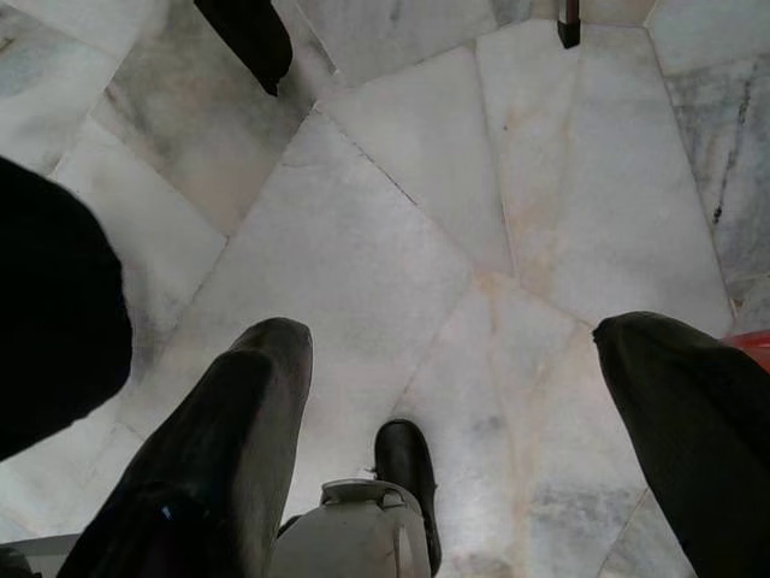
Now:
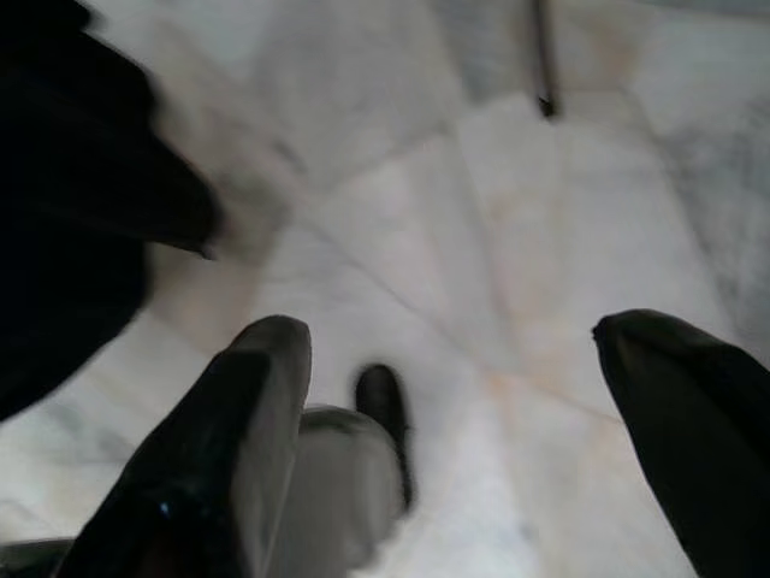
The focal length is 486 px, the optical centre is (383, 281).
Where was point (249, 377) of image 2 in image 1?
on the gripper
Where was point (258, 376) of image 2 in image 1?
on the gripper
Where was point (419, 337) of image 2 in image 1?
[419, 224]
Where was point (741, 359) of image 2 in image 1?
on the gripper
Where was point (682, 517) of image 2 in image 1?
on the gripper
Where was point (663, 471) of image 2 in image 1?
on the gripper
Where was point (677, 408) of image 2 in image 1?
on the gripper
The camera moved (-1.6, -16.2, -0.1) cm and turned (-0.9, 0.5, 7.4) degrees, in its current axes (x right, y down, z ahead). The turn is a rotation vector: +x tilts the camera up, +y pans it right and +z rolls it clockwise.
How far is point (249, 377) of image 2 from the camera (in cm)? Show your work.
In image 1: it moves with the camera, so can't triangulate
Estimated depth ≈ 6.9 cm
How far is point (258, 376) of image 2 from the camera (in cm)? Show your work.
In image 1: it moves with the camera, so can't triangulate
Estimated depth ≈ 6.9 cm
